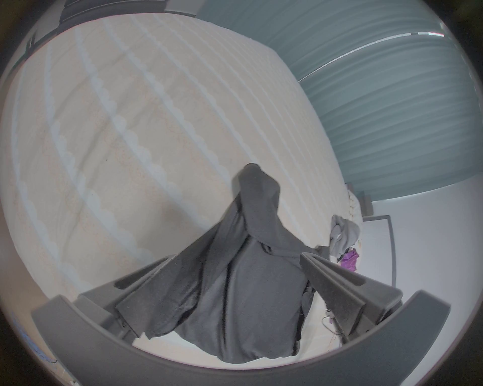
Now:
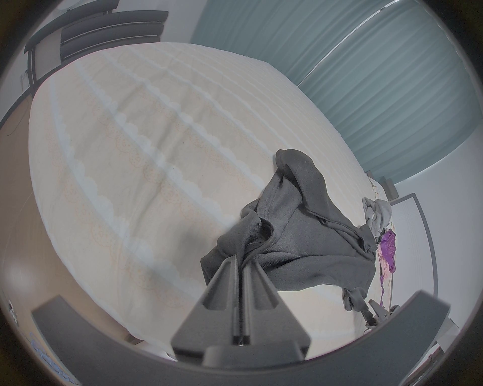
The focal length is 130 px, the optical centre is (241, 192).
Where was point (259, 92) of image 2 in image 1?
[239, 83]
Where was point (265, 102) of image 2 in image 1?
[241, 97]
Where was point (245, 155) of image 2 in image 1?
[180, 174]
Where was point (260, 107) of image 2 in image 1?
[231, 104]
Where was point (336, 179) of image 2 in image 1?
[306, 197]
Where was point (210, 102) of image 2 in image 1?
[159, 97]
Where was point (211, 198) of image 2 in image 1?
[126, 230]
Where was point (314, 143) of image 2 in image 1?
[291, 152]
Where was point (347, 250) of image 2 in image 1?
[295, 276]
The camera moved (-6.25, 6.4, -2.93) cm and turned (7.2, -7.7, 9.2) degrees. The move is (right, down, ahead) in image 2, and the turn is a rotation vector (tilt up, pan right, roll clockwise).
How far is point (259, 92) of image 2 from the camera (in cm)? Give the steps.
Same point in image 1: (239, 83)
Lens distortion: too large to triangulate
Depth ≈ 33.4 cm
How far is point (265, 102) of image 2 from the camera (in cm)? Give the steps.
Same point in image 1: (241, 97)
Lens distortion: too large to triangulate
Depth ≈ 31.7 cm
